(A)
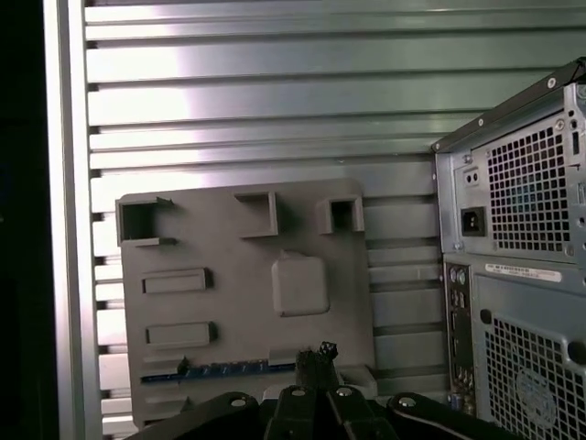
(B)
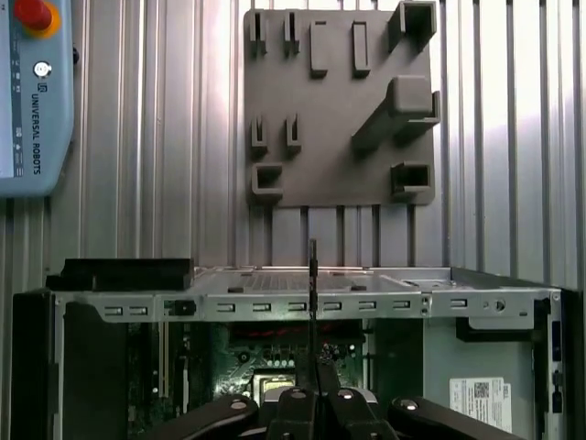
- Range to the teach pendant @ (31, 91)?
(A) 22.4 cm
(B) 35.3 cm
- (B) 35.3 cm
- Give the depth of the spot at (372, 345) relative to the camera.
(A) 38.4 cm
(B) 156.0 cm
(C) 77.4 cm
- (A) 38.4 cm
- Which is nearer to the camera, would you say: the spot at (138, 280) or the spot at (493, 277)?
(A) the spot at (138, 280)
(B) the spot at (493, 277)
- (A) the spot at (138, 280)
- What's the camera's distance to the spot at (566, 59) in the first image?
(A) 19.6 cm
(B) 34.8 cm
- (B) 34.8 cm
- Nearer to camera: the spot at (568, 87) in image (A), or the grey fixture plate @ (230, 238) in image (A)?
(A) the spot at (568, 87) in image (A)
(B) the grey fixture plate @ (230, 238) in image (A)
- (A) the spot at (568, 87) in image (A)
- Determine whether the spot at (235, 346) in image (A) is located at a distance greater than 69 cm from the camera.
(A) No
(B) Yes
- (A) No
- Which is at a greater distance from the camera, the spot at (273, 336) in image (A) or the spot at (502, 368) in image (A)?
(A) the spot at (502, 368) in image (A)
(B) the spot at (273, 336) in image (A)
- (B) the spot at (273, 336) in image (A)
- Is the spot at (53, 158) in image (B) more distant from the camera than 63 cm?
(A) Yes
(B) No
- (B) No
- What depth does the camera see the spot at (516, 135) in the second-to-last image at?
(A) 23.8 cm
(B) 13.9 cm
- (A) 23.8 cm
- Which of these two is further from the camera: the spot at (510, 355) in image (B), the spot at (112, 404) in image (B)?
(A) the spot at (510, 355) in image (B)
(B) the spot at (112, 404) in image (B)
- (B) the spot at (112, 404) in image (B)
